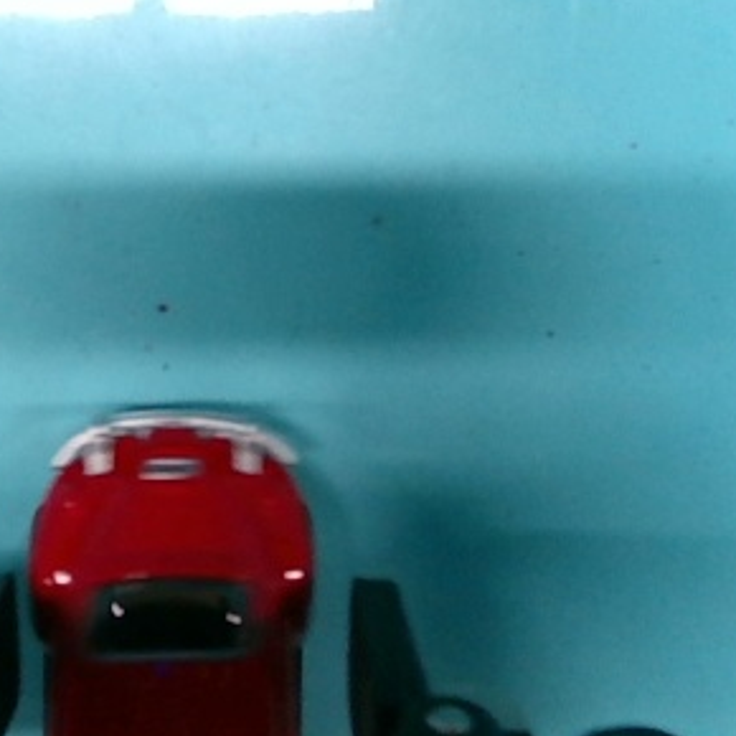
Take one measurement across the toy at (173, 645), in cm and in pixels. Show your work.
True size ~ 3.6 cm
Opposite edges: (49, 645), (300, 645)
Size in the image = 300 - 49 = 251 px
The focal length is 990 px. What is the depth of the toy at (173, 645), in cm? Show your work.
Depth = focal length * true size / size in the image = 990 * 3.6 / 251 = 14.2 cm
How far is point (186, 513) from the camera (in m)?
0.149
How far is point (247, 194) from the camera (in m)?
0.165
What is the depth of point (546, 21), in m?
0.161
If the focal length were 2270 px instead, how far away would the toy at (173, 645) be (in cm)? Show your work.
Depth = focal length * true size / size in the image = 2270 * 3.6 / 251 = 32.6 cm
